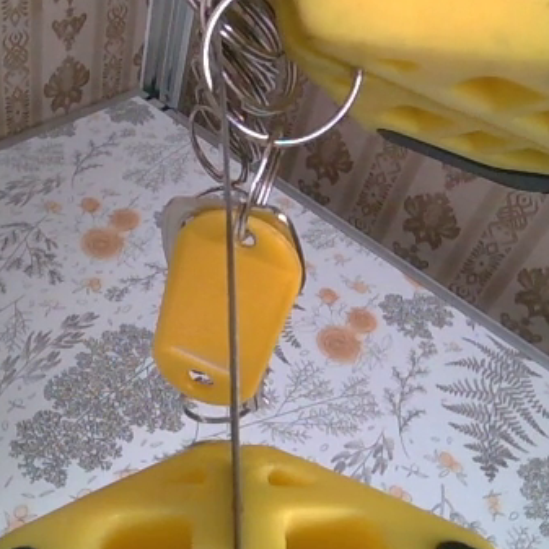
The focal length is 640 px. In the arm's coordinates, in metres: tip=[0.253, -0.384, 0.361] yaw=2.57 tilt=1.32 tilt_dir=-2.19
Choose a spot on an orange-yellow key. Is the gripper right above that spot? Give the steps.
Orange-yellow key: at (193, 354)
Going straight down, the gripper lands: below the image
Offset right in the image: about -0.006 m
Offset up in the image: about 0.029 m
Image right, in the arm's axes = (cos(yaw), sin(yaw)) = (cos(2.57), sin(2.57)) = (-0.841, 0.541)
Image up, in the arm's axes = (-sin(yaw), cos(yaw)) = (-0.541, -0.841)
Move = offset right * image right + offset up * image up = -0.006 * (-0.841, 0.541) + 0.029 * (-0.541, -0.841) = (-0.011, -0.028) m
New position = tip + move = (0.253, -0.384) + (-0.011, -0.028) = (0.242, -0.412) m
Distance to move = sqrt((-0.011)^2 + (-0.028)^2) = 0.030 m
Lined up (within 0.02 m)? 0.030 >= 0.02, so no
